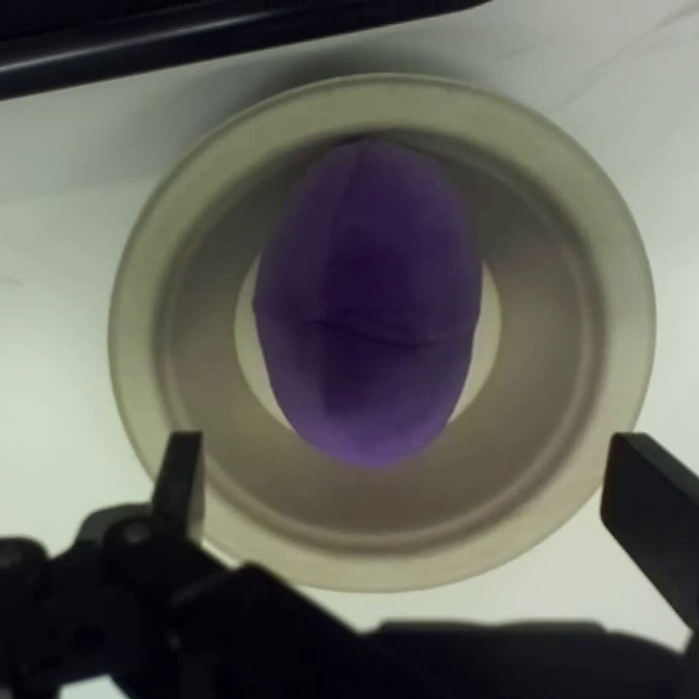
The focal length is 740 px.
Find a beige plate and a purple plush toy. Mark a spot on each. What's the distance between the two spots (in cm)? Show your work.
Beige plate: at (619, 334), depth ≈ 21.8 cm
Purple plush toy: at (368, 303), depth ≈ 18.0 cm
Gap across the image ≈ 7.9 cm
Depth gap = 21.8 - 18.0 = 3.8 cm
Straight-line distance = √(gap across the image² + depth gap²) = √(7.9² + 3.8²) = 8.8 cm
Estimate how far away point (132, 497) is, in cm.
28.0
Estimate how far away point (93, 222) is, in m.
0.25
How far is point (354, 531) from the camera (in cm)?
24.4
